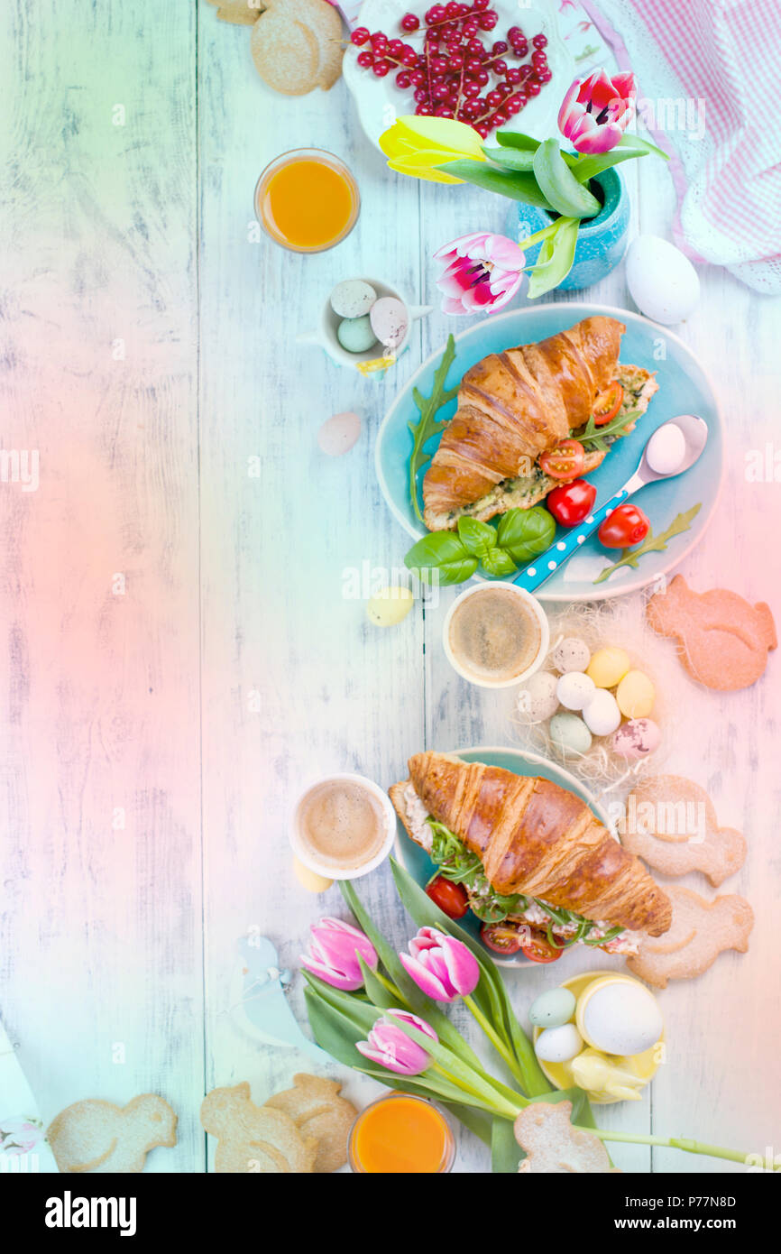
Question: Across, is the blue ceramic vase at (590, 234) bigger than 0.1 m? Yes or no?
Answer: No

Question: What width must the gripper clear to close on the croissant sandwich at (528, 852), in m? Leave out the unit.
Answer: 0.09

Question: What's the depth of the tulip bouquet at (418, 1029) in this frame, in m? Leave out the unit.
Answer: 0.71

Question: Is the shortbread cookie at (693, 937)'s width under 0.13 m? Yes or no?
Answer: Yes

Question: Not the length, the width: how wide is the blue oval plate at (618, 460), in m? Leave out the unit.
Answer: 0.20

